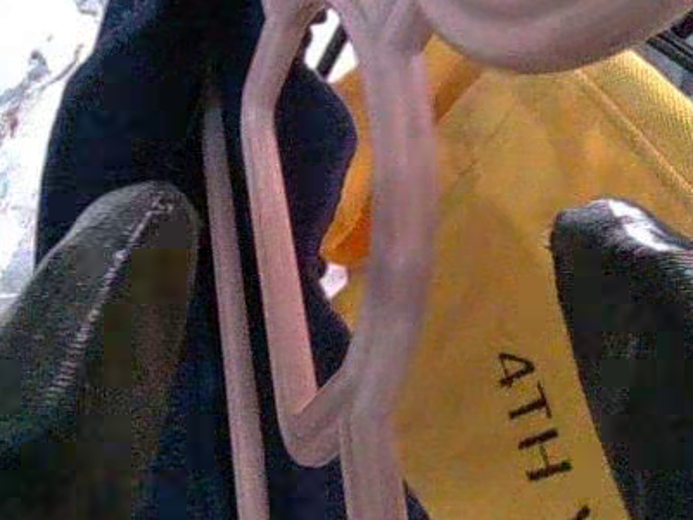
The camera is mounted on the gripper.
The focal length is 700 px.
Q1. I need to know which is nearer the camera, point (676, 360) or point (4, 82).
A) point (676, 360)
B) point (4, 82)
A1. A

Q2. Length of the straight line joining point (165, 111) and point (4, 82)?
A) 66.7 inches
B) 37.6 inches
A2. B

Q3. Give me the depth of point (187, 90).
A) 7.2 inches
B) 13.1 inches
A3. A

